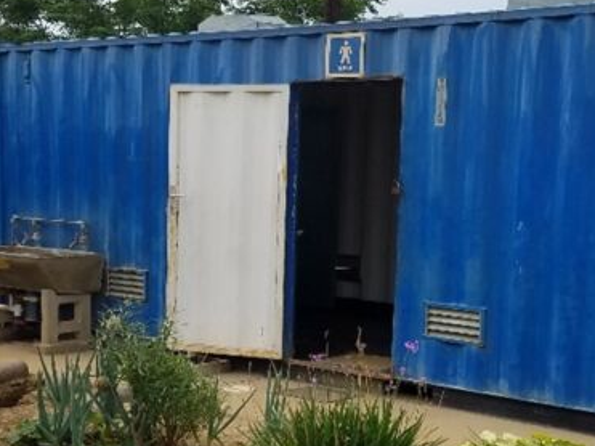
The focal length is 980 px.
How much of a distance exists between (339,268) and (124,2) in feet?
36.5

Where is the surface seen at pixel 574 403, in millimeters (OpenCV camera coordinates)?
(1671, 1087, 5860)

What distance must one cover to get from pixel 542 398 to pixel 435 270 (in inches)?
42.8

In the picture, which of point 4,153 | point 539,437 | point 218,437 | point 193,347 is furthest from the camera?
point 4,153

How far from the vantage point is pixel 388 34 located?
260 inches

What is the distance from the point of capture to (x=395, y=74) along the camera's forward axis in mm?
6595

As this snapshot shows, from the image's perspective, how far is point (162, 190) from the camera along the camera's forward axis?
26.0 feet

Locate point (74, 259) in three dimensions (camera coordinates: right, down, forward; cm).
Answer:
(-181, 29, 813)

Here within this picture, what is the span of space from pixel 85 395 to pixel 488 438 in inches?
73.8

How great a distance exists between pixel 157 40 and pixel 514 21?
3068 mm

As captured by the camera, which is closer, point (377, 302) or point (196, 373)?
point (196, 373)

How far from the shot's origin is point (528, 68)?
600cm

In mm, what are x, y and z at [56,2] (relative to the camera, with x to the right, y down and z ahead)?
(-4719, -4340, 19424)

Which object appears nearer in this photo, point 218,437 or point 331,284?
point 218,437

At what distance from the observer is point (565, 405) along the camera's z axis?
5.90 meters

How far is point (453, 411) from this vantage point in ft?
20.9

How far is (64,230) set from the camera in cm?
867

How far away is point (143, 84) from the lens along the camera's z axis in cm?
799

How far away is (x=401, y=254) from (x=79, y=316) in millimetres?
3026

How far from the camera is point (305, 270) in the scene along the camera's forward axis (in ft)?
33.6

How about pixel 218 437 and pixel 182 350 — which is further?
pixel 182 350

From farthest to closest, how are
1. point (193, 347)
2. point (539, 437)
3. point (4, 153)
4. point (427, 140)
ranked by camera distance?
point (4, 153) > point (193, 347) > point (427, 140) > point (539, 437)

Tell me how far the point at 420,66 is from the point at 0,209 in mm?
4584
